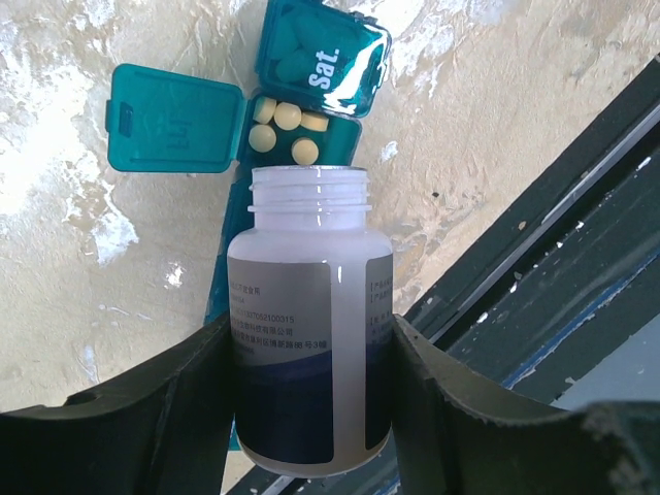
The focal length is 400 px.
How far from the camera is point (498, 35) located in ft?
0.52

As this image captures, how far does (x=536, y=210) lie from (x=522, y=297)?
51mm

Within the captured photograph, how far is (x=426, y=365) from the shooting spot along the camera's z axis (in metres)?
0.09

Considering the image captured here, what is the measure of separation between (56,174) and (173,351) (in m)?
0.09

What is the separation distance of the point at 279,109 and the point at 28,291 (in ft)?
0.41

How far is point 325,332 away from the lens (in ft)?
0.34

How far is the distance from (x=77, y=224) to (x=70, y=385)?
3.41 inches

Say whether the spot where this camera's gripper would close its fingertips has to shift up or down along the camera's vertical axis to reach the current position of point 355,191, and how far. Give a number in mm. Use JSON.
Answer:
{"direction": "up", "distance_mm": 41}

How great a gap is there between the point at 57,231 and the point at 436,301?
0.18 meters

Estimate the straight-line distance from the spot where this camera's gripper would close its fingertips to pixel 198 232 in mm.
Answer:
62

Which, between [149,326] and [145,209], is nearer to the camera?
[145,209]

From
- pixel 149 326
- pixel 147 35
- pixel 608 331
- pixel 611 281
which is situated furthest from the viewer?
pixel 608 331

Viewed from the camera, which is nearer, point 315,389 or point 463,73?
point 315,389

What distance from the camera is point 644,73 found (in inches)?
7.20

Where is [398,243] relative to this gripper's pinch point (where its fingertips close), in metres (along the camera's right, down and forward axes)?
(0.038, -0.028, 0.047)

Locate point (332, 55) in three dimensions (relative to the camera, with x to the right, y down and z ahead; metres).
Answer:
(-0.001, -0.061, 0.124)

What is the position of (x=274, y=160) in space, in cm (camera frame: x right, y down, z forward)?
(-2.4, -3.4, 15.3)

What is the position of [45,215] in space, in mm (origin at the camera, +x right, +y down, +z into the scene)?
(-109, -13, 149)

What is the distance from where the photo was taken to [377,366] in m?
0.11

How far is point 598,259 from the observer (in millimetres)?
228

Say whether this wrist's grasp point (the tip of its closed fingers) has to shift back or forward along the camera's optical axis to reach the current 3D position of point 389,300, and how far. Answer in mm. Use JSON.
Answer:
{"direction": "back", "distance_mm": 29}

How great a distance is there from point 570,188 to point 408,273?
98mm

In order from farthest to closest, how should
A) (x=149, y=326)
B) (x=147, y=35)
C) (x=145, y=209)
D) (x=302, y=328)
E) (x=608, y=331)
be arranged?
1. (x=608, y=331)
2. (x=149, y=326)
3. (x=145, y=209)
4. (x=147, y=35)
5. (x=302, y=328)

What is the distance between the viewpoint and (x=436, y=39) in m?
0.15

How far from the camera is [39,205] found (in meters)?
0.15

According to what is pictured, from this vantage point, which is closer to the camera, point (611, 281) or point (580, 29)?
point (580, 29)

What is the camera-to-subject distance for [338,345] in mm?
106
